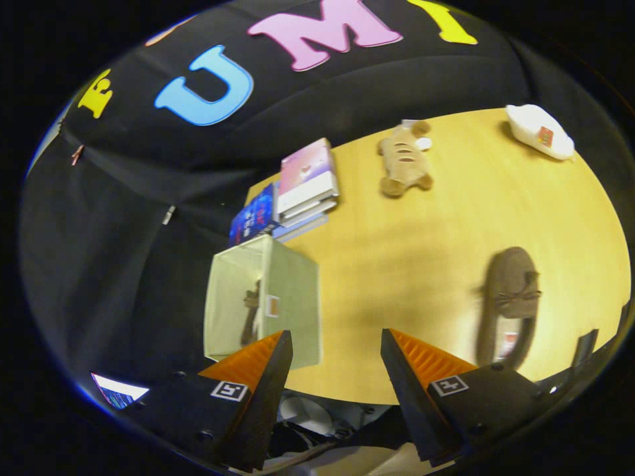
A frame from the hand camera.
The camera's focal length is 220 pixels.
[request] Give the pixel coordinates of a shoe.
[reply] column 510, row 297
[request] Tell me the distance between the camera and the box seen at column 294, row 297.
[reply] 0.391 m.
